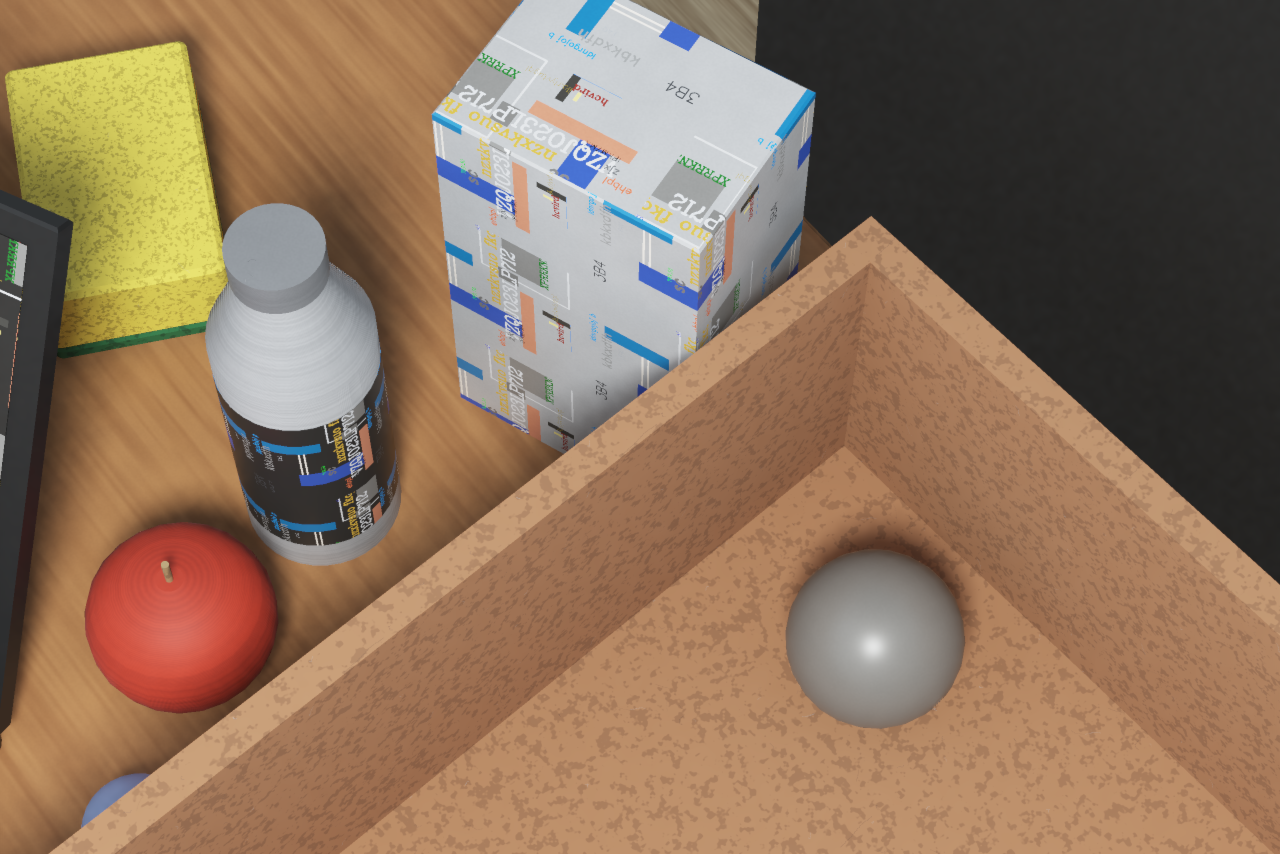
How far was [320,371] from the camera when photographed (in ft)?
2.765

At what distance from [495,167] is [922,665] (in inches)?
7.98

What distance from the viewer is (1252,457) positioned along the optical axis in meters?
1.453

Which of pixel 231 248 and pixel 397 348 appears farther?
pixel 397 348

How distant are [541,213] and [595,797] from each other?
19.3 cm

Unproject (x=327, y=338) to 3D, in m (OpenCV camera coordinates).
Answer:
(-0.093, -0.026, 0.838)

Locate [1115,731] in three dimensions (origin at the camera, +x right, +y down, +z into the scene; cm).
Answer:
(15.4, 9.8, 91.2)

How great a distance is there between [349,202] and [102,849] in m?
0.316

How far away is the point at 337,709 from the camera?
80.8cm

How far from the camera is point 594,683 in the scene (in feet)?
3.016

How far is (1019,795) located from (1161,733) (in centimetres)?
5.0

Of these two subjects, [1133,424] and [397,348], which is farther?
[1133,424]

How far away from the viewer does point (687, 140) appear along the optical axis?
0.821 metres

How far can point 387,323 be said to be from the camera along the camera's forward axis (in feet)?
3.243

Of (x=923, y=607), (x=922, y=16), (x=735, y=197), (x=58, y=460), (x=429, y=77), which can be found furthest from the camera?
(x=922, y=16)

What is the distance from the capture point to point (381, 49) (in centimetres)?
104.5

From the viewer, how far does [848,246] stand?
0.863m
